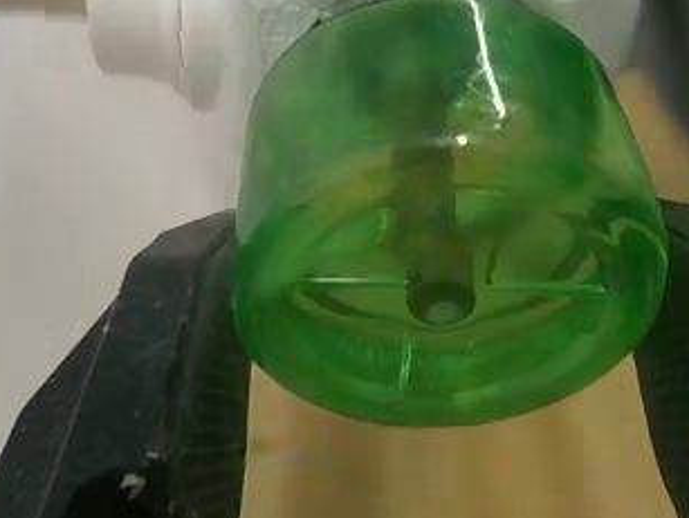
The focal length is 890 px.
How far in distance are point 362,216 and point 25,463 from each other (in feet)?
0.110

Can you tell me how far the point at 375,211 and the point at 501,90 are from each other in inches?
0.64

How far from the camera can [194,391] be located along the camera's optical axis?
71 millimetres

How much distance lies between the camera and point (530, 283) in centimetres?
8.5

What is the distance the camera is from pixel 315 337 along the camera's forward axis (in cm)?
8.7

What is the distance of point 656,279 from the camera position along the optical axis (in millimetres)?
82

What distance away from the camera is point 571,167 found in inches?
3.06

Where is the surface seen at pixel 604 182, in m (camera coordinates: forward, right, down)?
(0.078, 0.023, -0.007)

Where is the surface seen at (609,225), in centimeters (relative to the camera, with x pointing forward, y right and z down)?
(7.9, 2.4, -0.3)

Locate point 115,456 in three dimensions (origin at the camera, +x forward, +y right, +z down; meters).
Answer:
(0.064, -0.016, 0.014)

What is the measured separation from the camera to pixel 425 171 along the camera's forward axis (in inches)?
3.04

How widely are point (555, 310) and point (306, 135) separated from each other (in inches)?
1.16

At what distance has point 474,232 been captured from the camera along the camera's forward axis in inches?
3.19

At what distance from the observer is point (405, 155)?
0.077m

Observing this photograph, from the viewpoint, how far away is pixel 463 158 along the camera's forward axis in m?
0.076

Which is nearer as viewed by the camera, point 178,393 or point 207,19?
point 178,393

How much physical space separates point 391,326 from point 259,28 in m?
0.039

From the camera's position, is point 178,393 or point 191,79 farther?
point 191,79
